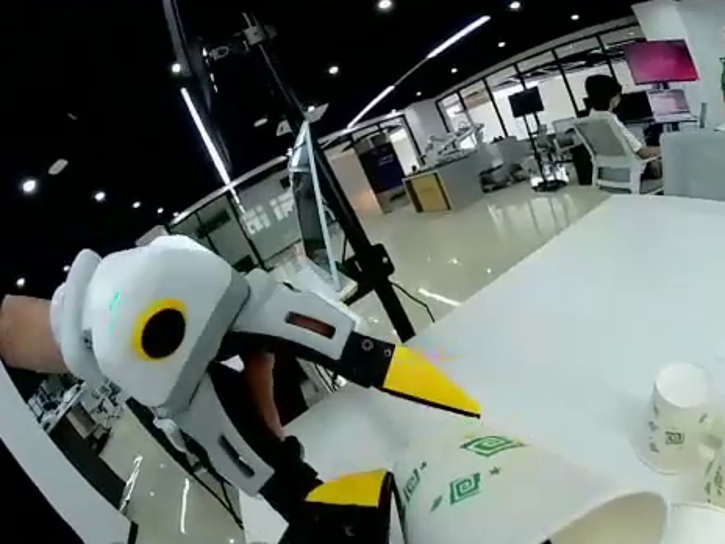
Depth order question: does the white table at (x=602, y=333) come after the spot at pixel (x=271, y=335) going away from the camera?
Yes.
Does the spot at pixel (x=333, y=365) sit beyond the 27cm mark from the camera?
No.
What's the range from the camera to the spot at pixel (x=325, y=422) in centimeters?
45.9
